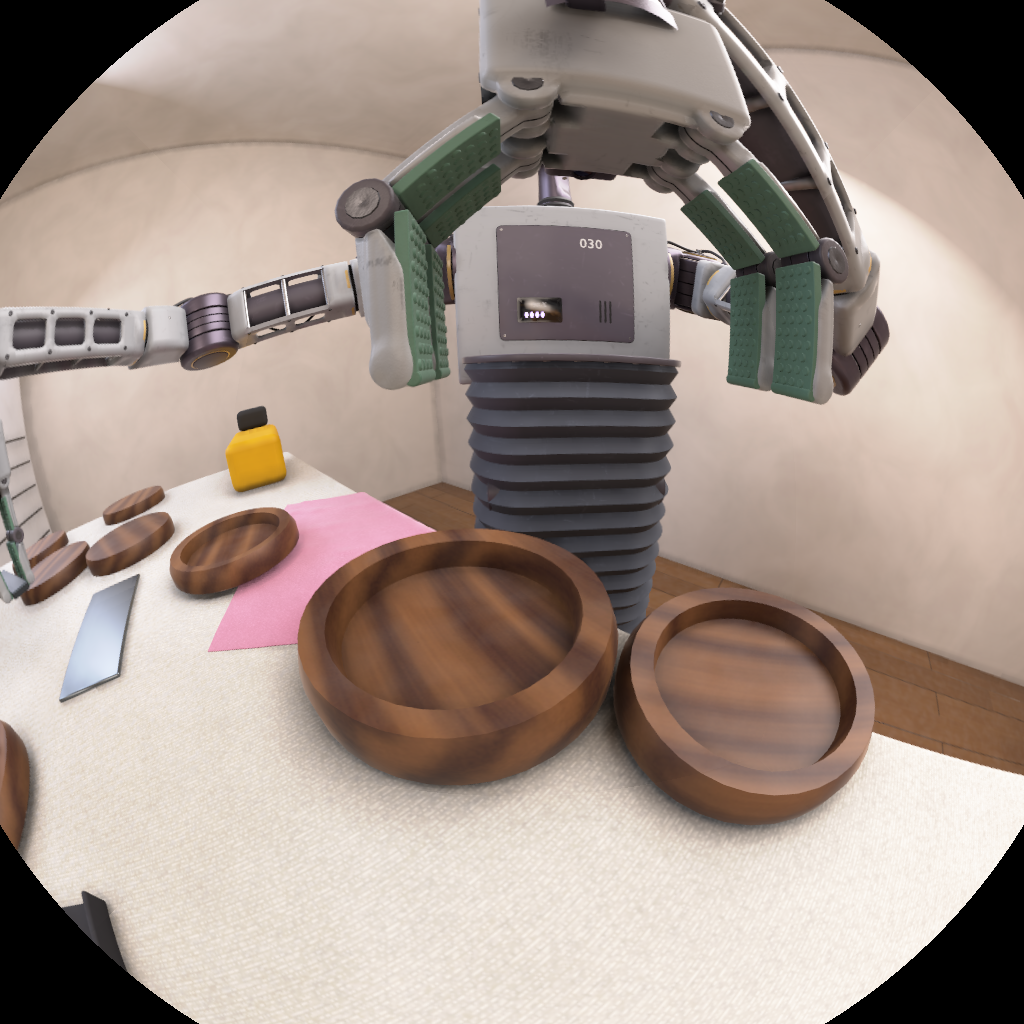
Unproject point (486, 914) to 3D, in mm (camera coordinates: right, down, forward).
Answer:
(-10, 164, 81)

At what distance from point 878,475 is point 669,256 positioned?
1.267 meters

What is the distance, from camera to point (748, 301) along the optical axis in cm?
10.0

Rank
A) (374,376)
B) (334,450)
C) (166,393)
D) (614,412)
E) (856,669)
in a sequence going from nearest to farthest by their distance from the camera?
(374,376) < (856,669) < (614,412) < (166,393) < (334,450)

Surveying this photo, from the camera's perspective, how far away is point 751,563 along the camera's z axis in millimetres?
1397

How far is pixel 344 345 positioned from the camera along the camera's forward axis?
2.008 meters

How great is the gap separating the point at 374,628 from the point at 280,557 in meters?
0.188

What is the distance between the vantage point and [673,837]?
0.350 feet

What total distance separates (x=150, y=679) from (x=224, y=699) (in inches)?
3.72

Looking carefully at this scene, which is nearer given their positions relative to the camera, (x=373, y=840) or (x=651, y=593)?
(x=373, y=840)

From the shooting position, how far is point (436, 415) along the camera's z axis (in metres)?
2.707

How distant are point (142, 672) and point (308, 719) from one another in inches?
7.36

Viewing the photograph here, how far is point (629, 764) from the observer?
15.0 centimetres

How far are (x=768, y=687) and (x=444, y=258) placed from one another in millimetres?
645

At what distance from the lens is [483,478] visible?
49.4 centimetres

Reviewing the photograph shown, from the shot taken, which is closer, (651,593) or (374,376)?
(374,376)

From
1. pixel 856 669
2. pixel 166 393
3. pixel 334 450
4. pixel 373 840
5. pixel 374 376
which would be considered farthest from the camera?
pixel 334 450

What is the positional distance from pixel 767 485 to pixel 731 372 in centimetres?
150.5

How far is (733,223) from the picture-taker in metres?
0.083

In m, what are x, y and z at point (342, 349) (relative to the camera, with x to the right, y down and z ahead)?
(-1.099, -1.054, 2.007)

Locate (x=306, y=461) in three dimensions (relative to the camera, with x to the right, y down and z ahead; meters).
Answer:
(-1.320, -0.324, 2.053)

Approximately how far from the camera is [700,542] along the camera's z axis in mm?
1564

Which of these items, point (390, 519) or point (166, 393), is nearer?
point (390, 519)
